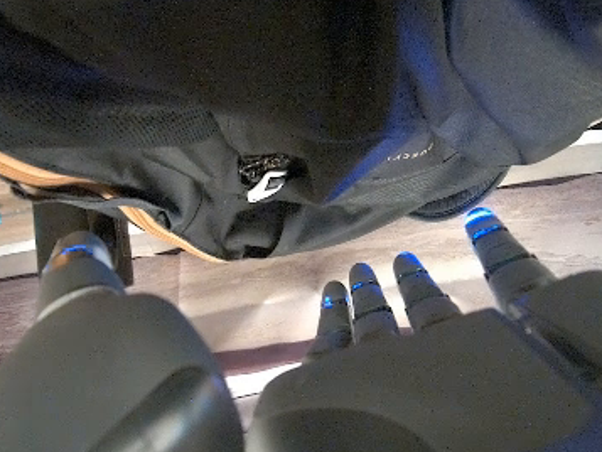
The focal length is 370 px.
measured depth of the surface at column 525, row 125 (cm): 17
